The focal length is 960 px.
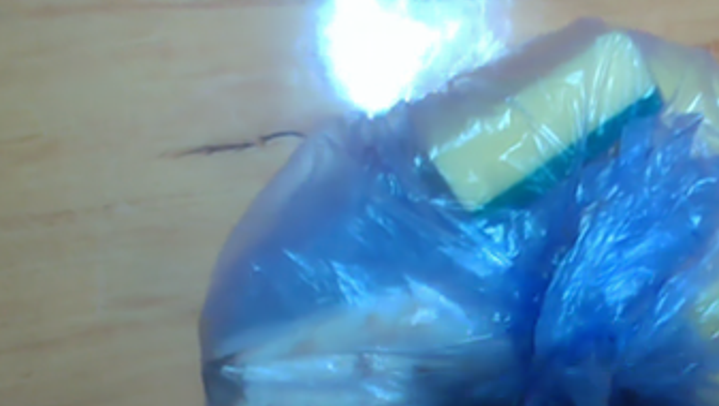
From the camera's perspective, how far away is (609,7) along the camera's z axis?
39.2cm

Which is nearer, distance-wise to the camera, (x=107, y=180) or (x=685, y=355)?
(x=685, y=355)

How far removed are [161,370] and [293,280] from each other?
12.2cm

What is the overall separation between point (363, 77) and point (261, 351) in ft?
0.452

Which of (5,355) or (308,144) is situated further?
(5,355)

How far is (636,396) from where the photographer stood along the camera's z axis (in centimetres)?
28.6

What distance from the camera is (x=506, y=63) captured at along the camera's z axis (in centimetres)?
33.7

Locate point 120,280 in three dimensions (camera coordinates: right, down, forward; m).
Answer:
(-0.097, 0.032, 0.404)

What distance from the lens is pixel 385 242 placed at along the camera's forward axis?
29.7 centimetres

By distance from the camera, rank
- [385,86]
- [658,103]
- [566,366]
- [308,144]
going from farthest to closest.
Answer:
[385,86] > [308,144] > [658,103] > [566,366]

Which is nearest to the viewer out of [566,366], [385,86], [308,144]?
[566,366]

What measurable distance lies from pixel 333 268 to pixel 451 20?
140 mm

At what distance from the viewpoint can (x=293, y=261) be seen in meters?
0.309

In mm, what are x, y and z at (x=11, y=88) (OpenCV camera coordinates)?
(-140, -46, 406)

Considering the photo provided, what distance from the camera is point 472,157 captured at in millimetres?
289

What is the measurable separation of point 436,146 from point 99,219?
17.2cm

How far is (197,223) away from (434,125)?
0.140 metres

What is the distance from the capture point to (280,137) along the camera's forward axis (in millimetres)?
400

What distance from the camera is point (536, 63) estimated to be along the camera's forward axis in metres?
0.311

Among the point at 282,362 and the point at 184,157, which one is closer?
the point at 282,362

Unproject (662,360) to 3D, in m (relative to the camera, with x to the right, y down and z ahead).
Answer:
(0.092, 0.048, 0.286)

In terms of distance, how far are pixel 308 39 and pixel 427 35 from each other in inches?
1.93

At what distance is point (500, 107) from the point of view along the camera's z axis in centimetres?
29.1
